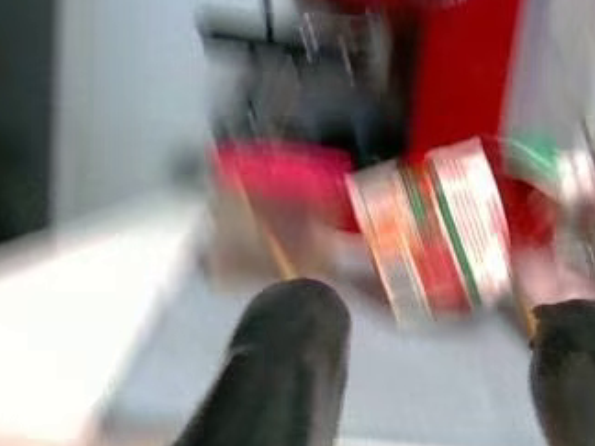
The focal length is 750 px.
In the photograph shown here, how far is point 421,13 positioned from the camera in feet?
1.769

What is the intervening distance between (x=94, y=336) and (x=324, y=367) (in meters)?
0.253

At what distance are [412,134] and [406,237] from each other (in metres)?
0.224

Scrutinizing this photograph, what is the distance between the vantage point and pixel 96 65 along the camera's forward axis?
0.839 metres

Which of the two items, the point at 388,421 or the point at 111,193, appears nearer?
the point at 388,421

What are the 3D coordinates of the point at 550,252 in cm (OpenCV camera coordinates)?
(11.7, 1.4, 33.6)

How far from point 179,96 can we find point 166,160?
7.1 centimetres

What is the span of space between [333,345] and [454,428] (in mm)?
181

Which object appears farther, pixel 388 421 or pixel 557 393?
pixel 388 421

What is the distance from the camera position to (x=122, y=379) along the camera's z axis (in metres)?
0.275

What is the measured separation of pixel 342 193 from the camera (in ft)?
1.222

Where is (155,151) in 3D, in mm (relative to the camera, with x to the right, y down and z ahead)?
(-153, -77, 836)

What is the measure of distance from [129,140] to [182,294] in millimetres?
486

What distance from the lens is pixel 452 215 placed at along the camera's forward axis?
340mm

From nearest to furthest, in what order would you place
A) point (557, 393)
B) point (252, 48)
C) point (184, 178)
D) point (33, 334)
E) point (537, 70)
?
point (557, 393), point (33, 334), point (537, 70), point (252, 48), point (184, 178)

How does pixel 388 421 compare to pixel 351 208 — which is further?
pixel 351 208

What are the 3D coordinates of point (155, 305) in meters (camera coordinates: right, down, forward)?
(-0.067, 0.040, 0.365)

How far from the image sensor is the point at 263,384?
0.072 m

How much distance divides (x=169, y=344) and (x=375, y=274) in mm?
106

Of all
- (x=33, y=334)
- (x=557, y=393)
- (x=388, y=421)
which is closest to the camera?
(x=557, y=393)

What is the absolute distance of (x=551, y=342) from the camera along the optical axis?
0.301ft

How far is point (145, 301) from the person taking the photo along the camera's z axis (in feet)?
1.218

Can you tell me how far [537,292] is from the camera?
0.345m
